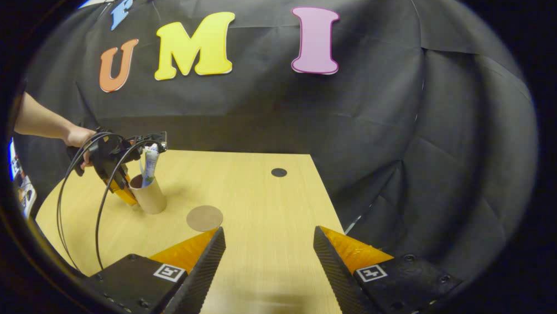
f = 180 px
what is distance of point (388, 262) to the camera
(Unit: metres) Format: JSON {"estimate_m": 0.069}
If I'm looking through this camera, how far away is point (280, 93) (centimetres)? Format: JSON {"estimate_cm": 57.1}
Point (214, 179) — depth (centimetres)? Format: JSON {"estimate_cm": 53.1}
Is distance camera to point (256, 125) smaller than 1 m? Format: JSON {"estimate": true}
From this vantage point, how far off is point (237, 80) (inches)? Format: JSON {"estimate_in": 21.7}
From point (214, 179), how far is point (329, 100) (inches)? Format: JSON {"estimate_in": 19.2}
